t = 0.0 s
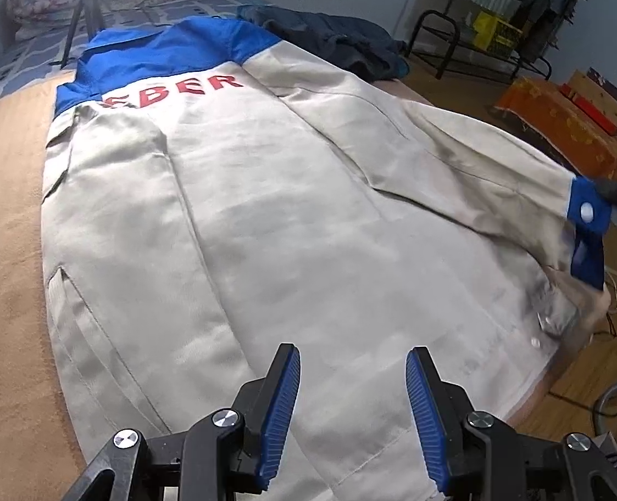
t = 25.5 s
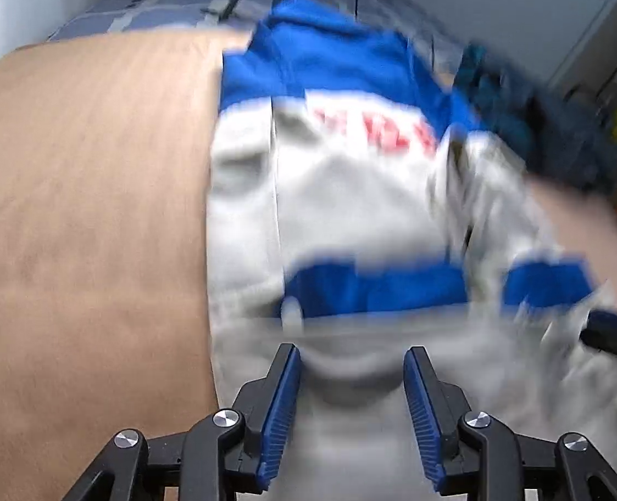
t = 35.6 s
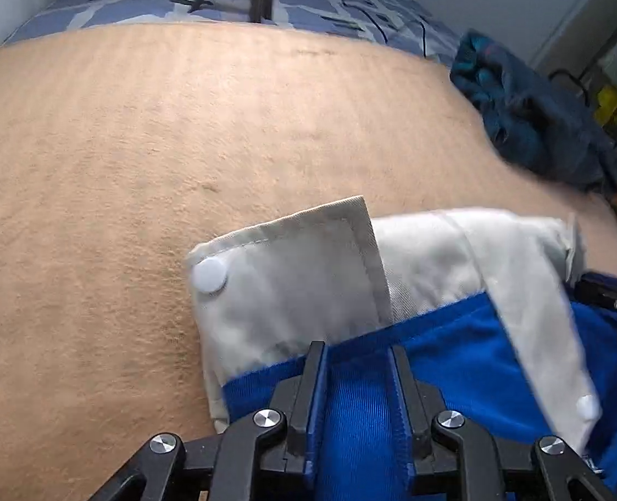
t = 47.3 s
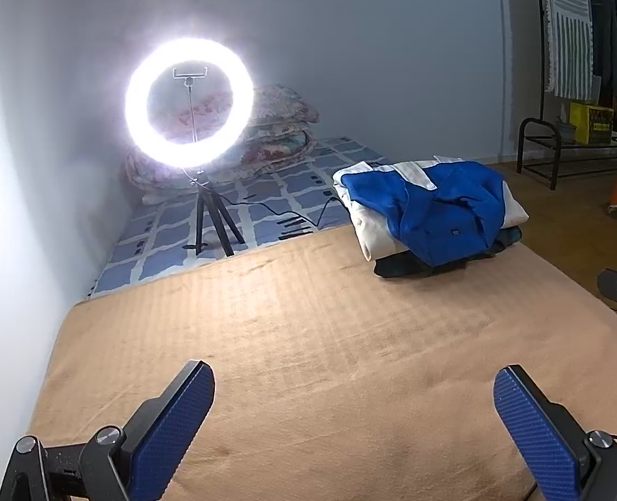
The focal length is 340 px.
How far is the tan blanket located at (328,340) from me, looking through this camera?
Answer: Around 18.1 in.
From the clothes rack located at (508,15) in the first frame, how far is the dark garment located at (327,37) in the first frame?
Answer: Around 88.1 in.
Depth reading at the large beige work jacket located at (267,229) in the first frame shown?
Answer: Around 11.2 in.
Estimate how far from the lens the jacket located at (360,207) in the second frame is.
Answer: Around 7.7 in.
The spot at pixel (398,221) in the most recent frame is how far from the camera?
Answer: Around 19.6 in.
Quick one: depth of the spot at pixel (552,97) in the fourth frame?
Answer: Around 64.3 in.
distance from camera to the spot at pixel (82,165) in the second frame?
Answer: Around 7.9 in.
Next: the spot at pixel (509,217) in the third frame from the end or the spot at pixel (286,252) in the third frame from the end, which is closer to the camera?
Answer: The spot at pixel (286,252) in the third frame from the end.
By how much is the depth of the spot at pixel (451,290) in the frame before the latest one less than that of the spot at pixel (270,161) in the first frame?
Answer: 8.5 in.
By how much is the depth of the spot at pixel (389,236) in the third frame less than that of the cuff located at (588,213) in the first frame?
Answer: 4.1 in.
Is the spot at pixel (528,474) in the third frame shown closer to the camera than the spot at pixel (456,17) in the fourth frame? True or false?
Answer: True.
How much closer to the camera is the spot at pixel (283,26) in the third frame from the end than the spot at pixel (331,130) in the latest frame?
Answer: 53.3 in.
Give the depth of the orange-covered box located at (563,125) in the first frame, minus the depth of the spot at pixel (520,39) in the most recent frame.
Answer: -14.5 in.
